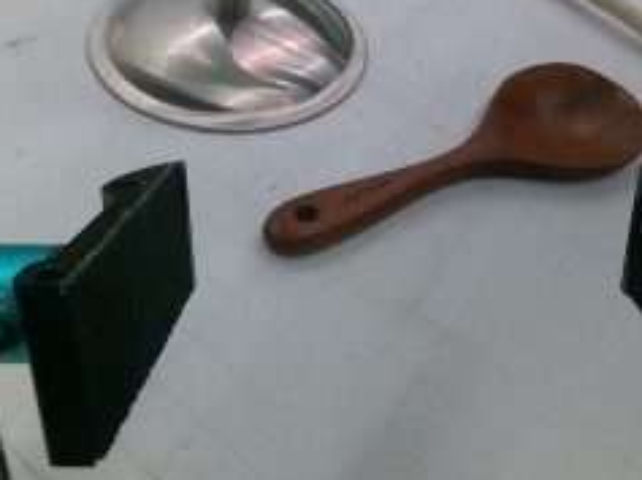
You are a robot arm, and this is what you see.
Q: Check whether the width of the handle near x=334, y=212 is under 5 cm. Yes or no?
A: Yes.
